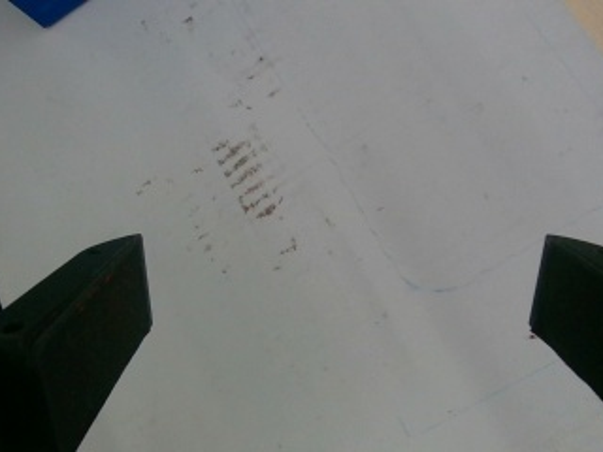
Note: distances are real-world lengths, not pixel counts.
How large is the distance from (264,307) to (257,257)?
3.8cm

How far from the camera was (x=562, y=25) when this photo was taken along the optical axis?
0.30 metres

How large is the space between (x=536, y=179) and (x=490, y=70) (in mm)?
87

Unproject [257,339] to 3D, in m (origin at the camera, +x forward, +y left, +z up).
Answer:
(0.304, 0.033, -0.085)

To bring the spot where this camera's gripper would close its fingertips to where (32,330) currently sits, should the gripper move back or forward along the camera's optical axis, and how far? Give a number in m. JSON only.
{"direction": "back", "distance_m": 0.054}

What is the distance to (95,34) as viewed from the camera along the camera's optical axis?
361mm

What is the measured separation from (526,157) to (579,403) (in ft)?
0.55

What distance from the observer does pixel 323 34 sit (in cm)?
32.4

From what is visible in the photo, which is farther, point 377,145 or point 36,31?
point 36,31

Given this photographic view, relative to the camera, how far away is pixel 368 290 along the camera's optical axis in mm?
296

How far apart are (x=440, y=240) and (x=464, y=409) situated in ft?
0.38

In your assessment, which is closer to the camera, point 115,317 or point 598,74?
point 115,317

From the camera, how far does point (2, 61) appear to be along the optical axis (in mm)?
375

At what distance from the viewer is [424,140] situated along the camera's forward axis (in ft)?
0.99

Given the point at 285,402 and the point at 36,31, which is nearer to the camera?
the point at 285,402

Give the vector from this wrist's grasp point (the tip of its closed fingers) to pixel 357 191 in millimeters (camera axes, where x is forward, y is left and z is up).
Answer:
(193, -33, 32)

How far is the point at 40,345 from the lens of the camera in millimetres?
59

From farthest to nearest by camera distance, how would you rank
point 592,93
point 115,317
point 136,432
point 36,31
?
point 36,31
point 136,432
point 592,93
point 115,317

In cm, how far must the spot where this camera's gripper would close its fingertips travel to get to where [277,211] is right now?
20.3

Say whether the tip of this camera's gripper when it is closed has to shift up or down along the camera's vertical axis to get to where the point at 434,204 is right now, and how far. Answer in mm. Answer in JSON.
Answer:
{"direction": "up", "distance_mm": 22}

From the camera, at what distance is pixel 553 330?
86mm

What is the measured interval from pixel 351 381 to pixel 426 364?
0.176ft

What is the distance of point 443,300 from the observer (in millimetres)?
287

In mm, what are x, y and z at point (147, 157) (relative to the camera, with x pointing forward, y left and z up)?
(337, 126, 57)

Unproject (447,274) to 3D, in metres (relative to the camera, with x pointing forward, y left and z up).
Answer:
(0.288, -0.103, -0.034)

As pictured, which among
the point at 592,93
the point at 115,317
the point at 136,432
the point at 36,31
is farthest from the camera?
the point at 36,31

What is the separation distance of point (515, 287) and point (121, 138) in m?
0.33
